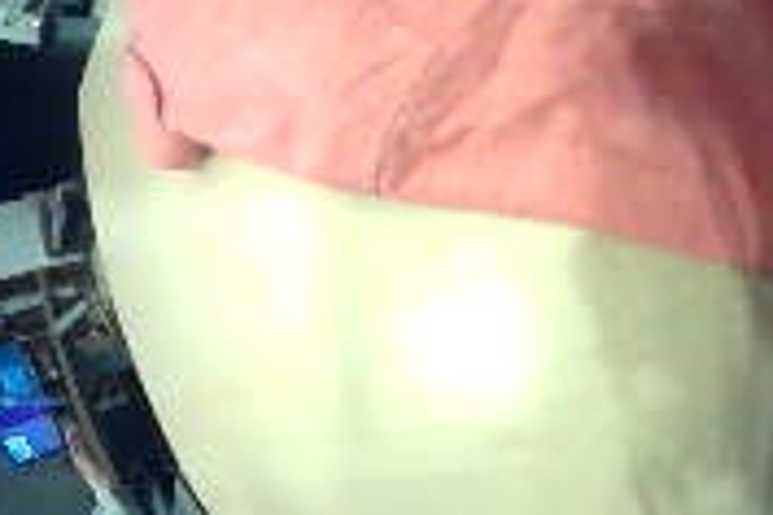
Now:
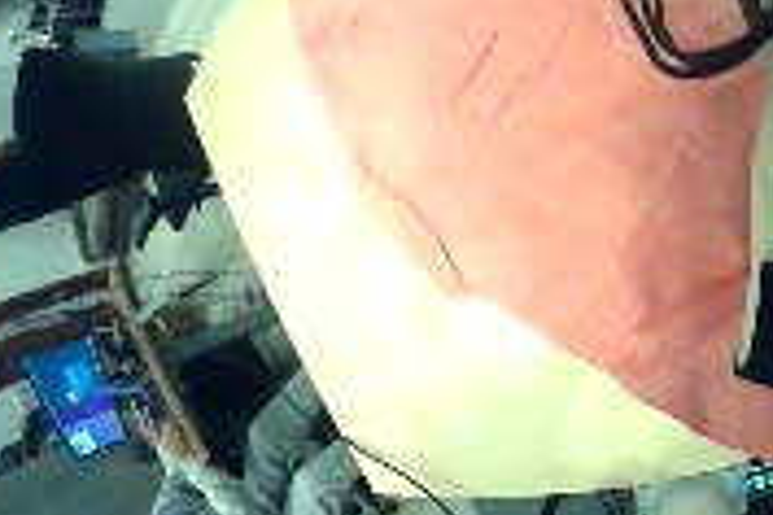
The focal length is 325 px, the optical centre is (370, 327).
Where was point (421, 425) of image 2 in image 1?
out of view
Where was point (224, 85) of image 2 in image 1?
[97, 77]
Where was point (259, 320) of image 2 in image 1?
hidden
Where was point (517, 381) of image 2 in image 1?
out of view
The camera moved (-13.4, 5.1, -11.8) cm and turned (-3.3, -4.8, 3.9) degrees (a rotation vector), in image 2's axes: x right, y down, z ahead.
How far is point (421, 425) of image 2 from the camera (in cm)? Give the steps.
In image 1: out of view, so can't triangulate
Depth by eye ≈ 39.3 cm
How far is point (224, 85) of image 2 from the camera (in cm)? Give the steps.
In image 1: (97, 77)
Lens distortion: too large to triangulate
Depth by eye ≈ 39.8 cm
